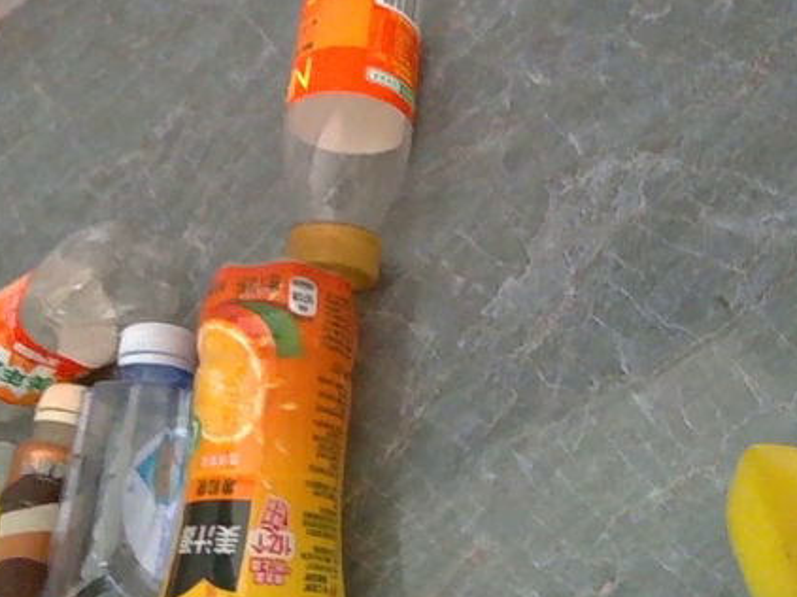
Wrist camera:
**is the robot's hand on the left or right of the orange juice bottle at (x=252, y=590) in this shot?**
right

**which way vertically in the image should the gripper go to move toward the orange juice bottle at (x=252, y=590), down or up?**
down

**which is closer to the gripper fingertips, the yellow cap at (x=344, y=250) or the orange label at (x=357, y=36)?**
the yellow cap

